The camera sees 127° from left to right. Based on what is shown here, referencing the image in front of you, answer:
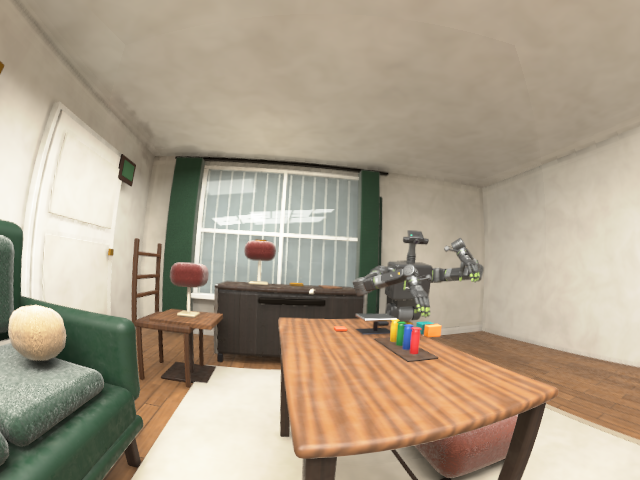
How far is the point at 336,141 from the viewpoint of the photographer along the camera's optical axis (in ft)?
11.56

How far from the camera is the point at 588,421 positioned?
106.1cm

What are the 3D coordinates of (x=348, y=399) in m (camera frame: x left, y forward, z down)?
(-0.063, 0.567, 0.352)

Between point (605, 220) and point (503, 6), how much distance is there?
2.86 metres

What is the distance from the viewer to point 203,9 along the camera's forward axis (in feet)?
4.46

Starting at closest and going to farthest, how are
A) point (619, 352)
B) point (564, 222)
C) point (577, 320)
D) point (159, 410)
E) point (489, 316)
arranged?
point (159, 410), point (619, 352), point (577, 320), point (564, 222), point (489, 316)

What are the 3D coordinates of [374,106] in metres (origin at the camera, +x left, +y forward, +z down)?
(-0.543, 2.626, -1.330)

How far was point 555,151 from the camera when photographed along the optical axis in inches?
111.48

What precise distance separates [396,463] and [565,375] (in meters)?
2.26

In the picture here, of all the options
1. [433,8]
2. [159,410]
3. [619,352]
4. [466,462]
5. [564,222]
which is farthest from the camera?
[564,222]

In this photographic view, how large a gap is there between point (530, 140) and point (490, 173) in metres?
1.33

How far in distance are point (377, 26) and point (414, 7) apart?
30.5 cm

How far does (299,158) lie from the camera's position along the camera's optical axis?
164.12 inches

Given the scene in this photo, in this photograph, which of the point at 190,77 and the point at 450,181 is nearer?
the point at 190,77

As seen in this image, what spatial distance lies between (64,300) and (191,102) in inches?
90.61

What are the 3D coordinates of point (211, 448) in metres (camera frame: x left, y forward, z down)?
(0.598, 1.219, 1.150)

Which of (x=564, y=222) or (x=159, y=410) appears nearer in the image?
(x=159, y=410)

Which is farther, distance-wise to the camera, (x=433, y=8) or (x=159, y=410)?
(x=159, y=410)

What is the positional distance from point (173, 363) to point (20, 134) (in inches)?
99.72

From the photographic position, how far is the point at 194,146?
3.69 m

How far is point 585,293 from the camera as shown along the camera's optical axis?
250.3 centimetres

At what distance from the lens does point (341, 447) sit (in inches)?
15.10

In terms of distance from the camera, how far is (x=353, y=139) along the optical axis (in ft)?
11.26
